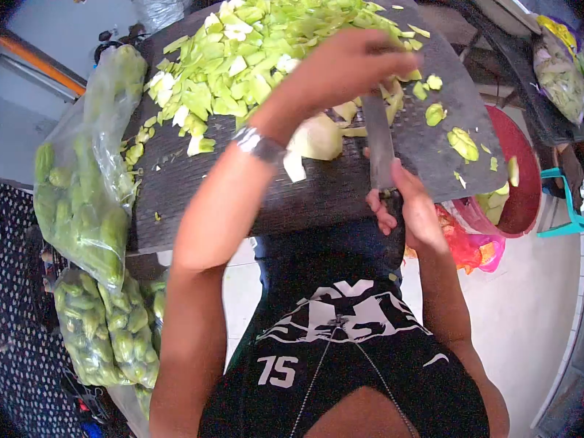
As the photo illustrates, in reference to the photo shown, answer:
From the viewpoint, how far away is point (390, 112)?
0.345 meters

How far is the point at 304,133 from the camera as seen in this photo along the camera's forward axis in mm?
340

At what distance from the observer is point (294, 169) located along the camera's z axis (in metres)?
0.356

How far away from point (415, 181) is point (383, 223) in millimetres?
78

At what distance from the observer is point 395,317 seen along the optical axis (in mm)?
265

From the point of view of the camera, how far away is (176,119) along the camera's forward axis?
39.2 cm

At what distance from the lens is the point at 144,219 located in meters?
0.399

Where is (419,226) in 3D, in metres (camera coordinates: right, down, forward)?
(0.163, 0.009, 0.256)

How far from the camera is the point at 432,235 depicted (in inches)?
9.95

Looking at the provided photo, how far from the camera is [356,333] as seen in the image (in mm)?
256

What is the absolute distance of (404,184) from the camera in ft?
0.889

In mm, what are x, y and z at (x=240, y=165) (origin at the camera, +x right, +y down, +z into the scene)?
(-49, -51, 208)

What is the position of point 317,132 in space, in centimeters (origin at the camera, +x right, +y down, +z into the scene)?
(3.9, -13.4, 33.0)
